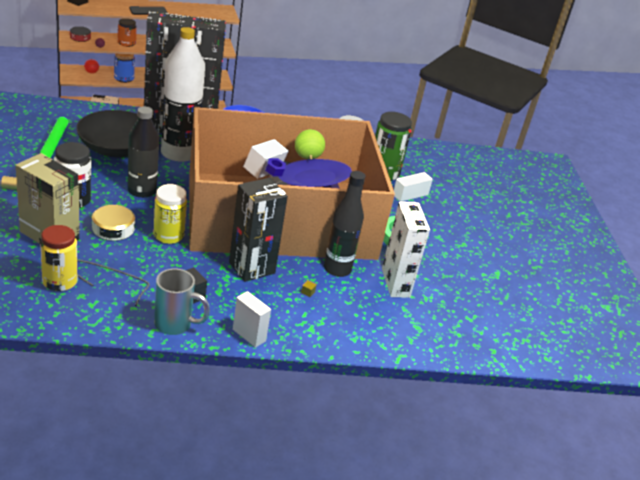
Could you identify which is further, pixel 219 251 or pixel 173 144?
pixel 173 144

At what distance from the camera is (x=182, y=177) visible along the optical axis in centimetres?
193.4

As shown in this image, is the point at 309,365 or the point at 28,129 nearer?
the point at 309,365

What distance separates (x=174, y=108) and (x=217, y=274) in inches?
17.79

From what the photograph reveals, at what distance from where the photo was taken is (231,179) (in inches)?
76.92

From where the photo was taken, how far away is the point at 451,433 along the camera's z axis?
2.479 meters

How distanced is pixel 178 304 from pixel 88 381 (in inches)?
42.28

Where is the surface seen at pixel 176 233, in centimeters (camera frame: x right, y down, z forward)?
(-29.3, -1.3, 171.3)

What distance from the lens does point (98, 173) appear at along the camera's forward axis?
74.56 inches

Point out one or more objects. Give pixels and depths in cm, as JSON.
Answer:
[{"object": "can", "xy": [113, 222], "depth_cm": 170.0}]

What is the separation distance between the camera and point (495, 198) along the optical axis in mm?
2077

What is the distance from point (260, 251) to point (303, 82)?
268.0 cm

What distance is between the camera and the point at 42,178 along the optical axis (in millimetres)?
1569

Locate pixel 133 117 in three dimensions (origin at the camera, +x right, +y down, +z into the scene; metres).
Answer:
(-0.453, -0.297, 2.038)

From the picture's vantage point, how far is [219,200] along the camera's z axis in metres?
1.654

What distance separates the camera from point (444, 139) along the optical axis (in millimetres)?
3946

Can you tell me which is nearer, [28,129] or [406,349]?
[406,349]

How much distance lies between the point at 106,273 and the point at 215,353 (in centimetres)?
29.4
